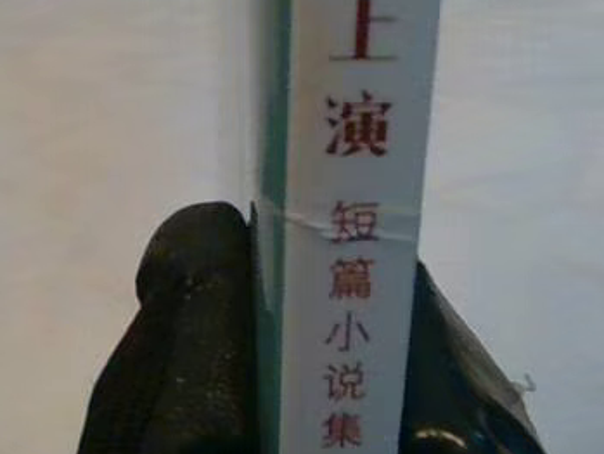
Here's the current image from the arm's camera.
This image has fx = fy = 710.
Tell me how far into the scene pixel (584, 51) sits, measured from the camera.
510 millimetres.

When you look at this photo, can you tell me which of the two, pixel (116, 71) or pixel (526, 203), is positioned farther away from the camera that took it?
Pixel (116, 71).

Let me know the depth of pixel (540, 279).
380 millimetres.

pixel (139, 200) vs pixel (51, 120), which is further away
Pixel (51, 120).

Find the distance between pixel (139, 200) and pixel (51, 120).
129 millimetres.

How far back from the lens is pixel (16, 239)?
412 millimetres.

